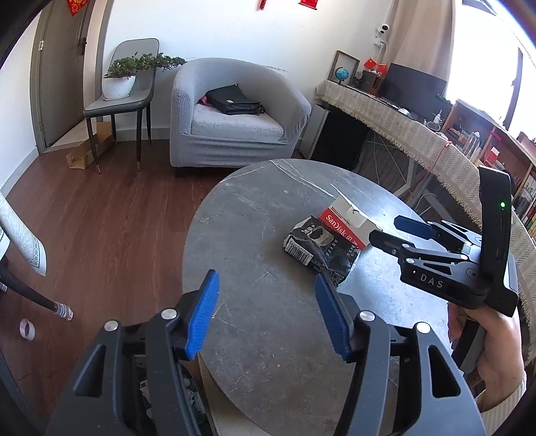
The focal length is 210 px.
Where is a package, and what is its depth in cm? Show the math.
Location: (319, 247)
Endpoints: (292, 229), (350, 269)
Apparent size = sqrt((350 - 292)^2 + (269 - 229)^2) = 70 px
True size: about 7.4 cm
Distance from the camera = focal length * true size / apparent size = 210 * 7.4 / 70 = 22.2 cm
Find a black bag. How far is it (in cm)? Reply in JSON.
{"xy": [229, 100], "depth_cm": 102.6}
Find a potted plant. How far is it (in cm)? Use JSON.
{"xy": [118, 82], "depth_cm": 71.8}
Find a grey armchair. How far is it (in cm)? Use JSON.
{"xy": [205, 137], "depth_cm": 90.3}
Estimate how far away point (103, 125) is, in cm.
107.8
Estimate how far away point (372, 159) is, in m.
1.537
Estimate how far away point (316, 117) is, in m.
1.452
